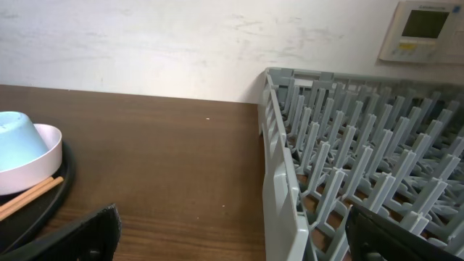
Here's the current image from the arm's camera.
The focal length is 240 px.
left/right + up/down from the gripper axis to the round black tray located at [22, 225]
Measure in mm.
Move 244 mm to the left and 144 mm down.

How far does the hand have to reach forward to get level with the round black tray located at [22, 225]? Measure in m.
It's 0.128 m.

